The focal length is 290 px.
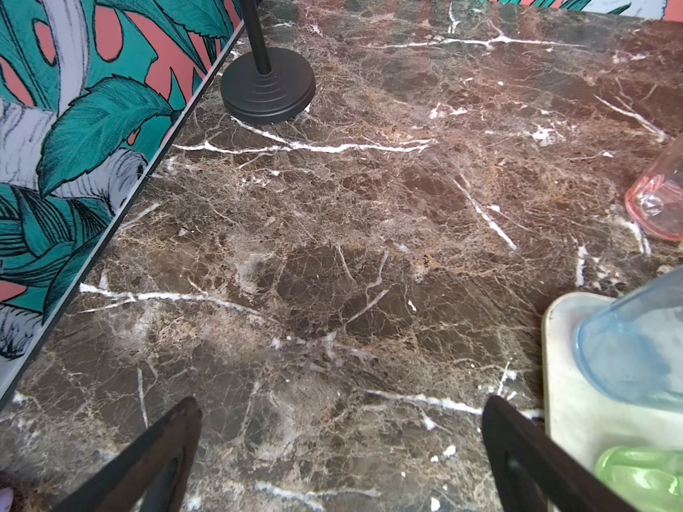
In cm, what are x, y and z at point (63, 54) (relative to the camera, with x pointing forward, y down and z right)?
(25.0, -16.9, -25.0)

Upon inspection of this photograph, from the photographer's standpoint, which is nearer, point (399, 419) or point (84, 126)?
point (399, 419)

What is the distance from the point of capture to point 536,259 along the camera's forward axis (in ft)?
0.841

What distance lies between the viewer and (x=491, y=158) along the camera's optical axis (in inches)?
11.88

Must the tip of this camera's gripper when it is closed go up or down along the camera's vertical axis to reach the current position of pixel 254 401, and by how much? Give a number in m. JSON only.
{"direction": "down", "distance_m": 0.053}

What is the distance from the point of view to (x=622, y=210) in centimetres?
27.4

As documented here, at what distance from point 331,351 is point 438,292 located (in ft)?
0.330

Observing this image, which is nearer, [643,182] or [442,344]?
[442,344]

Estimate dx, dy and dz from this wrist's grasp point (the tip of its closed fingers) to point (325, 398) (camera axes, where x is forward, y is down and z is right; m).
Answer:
(0.121, 0.051, -0.011)

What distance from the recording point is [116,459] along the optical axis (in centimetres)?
6.9

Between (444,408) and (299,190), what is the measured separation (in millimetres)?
218

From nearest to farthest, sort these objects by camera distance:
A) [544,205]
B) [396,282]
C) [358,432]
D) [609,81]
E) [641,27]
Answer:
[358,432] < [396,282] < [544,205] < [609,81] < [641,27]

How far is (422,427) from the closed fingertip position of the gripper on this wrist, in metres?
0.144

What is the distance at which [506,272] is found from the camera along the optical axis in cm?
25.2

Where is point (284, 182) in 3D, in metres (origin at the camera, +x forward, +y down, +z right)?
(0.295, -0.071, -0.060)

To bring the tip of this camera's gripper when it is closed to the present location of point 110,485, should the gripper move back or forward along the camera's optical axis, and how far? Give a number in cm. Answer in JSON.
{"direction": "back", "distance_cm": 3.3}

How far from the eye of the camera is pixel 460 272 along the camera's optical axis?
0.253 meters

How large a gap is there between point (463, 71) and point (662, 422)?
1.197 ft

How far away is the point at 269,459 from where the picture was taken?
8.00 inches

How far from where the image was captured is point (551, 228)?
0.268 metres

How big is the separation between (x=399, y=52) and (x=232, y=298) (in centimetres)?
35.5

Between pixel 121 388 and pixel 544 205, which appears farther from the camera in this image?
pixel 544 205

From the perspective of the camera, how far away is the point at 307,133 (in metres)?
0.322

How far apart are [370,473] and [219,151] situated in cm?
31.1

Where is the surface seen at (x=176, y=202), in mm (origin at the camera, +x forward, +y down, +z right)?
(289, -51, -167)

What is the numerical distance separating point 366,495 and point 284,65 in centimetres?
40.1

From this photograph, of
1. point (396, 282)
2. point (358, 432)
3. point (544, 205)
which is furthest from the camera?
point (544, 205)
